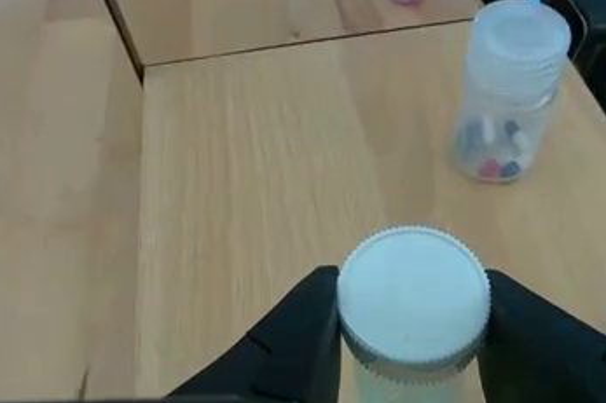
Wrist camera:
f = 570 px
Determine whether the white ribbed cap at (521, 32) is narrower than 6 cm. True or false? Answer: True.
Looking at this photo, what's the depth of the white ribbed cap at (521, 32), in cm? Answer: It's 18.3 cm away.
